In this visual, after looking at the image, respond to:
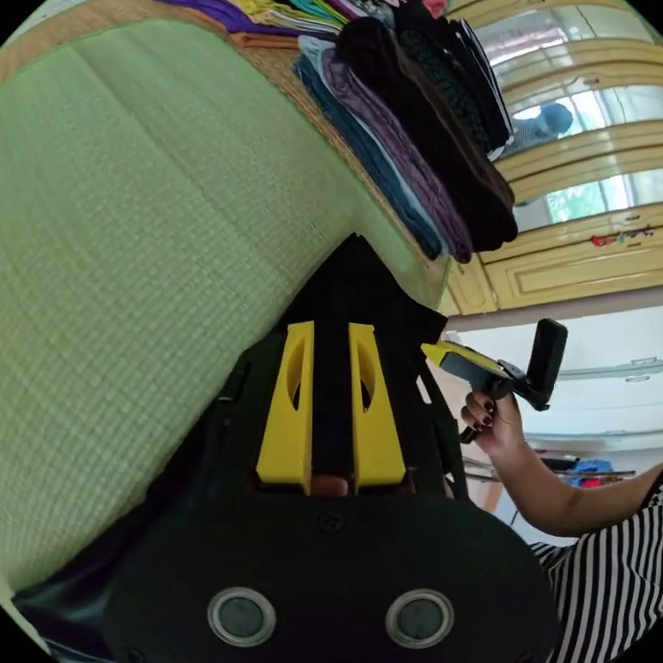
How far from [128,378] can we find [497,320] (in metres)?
2.06

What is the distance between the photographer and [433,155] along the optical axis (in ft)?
1.13

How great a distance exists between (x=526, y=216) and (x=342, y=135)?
1.29m

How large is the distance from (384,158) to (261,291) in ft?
1.14

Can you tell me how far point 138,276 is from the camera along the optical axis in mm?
180

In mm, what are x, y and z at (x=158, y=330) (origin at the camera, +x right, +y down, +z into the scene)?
(-154, -1, 189)

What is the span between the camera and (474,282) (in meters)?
1.53

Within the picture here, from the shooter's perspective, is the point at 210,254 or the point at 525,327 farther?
the point at 525,327

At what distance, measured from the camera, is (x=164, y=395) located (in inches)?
7.25

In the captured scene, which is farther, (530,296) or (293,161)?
(530,296)

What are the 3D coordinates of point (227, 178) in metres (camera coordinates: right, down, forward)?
(-0.120, -0.178, 0.241)

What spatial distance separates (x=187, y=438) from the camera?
188mm

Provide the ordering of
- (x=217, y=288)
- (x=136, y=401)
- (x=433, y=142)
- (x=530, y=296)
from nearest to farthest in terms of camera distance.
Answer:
1. (x=136, y=401)
2. (x=217, y=288)
3. (x=433, y=142)
4. (x=530, y=296)

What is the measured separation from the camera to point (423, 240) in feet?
1.52

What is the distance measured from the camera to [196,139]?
0.706 feet

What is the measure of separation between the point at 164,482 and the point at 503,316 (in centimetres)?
206.6

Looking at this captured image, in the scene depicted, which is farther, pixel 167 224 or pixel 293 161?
pixel 293 161

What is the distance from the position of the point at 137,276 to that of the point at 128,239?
39 mm

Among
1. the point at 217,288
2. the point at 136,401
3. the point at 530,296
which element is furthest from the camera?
the point at 530,296

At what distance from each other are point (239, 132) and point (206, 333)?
26.7cm

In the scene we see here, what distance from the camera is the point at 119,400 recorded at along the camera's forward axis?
0.16m

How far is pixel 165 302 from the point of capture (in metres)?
0.20

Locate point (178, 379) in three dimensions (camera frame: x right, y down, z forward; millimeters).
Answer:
(-137, 42, 194)
